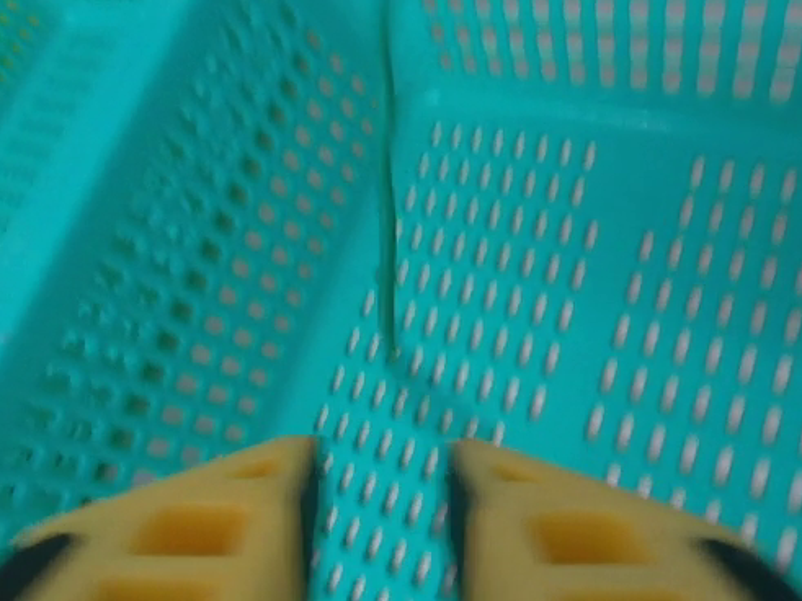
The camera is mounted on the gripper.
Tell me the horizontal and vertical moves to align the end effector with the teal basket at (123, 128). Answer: Left: 75 mm, then up: 18 mm.
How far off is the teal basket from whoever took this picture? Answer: 183 mm.
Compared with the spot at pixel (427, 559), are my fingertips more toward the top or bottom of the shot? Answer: Top.
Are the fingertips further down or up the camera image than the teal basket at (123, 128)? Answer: Down.
